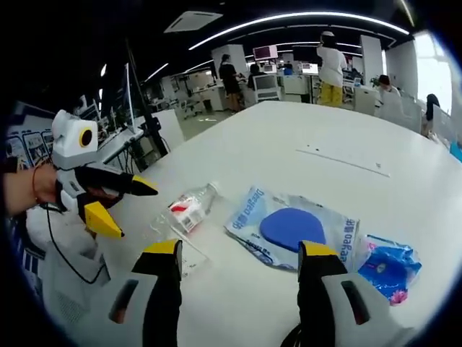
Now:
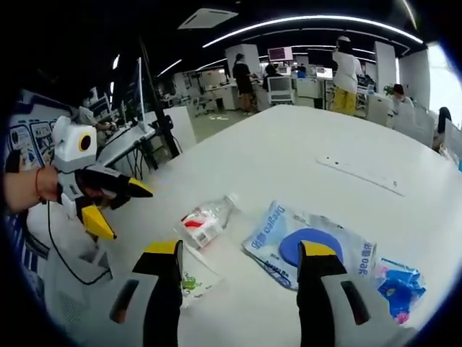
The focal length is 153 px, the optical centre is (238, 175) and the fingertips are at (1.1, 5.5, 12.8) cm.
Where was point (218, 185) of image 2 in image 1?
[202, 175]
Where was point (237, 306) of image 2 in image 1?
[221, 284]
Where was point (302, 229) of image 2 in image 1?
[282, 209]
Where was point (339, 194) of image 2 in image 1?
[319, 176]
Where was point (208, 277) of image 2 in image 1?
[191, 254]
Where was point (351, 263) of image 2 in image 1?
[334, 240]
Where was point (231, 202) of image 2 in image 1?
[213, 189]
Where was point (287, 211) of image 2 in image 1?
[266, 194]
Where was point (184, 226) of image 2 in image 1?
[170, 212]
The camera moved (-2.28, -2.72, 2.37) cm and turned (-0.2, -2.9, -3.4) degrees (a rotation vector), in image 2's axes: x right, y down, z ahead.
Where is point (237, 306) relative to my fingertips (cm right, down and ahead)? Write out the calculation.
In image 1: (221, 284)
Lens distortion: too large to triangulate
Depth by eye ≈ 15.8 cm
Right of the camera ≈ -0.2 cm
Down from the camera ≈ 18.6 cm
Offset = (right, down, depth) - fingertips = (-0.2, 18.6, 15.8) - (1.1, 5.5, 12.8) = (-1.3, 13.1, 3.0) cm
Is that point where the fingertips would close? no
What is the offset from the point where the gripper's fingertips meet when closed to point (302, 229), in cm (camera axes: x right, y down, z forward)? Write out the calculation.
In image 1: (282, 209)
Lens distortion: too large to triangulate
Depth by eye ≈ 23.0 cm
Right of the camera ≈ 10.9 cm
Down from the camera ≈ 9.1 cm
Offset = (right, down, depth) - fingertips = (10.9, 9.1, 23.0) - (1.1, 5.5, 12.8) = (9.8, 3.6, 10.2) cm
Is that point where the fingertips would close? no
